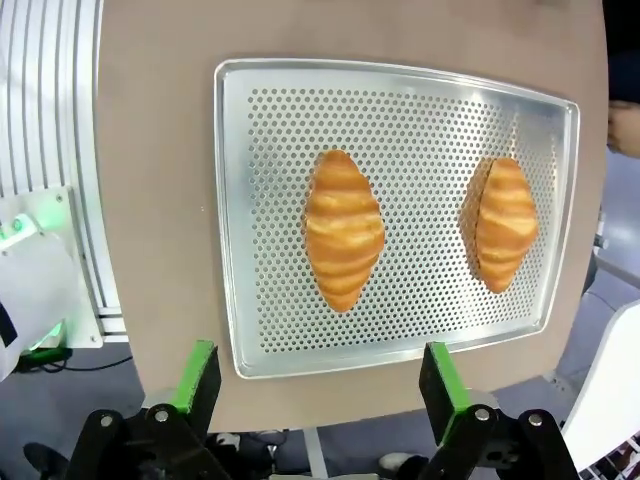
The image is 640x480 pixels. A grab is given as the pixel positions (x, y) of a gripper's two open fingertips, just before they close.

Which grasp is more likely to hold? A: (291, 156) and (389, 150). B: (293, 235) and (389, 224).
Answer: B

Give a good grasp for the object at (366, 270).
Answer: [[294, 236], [389, 232]]

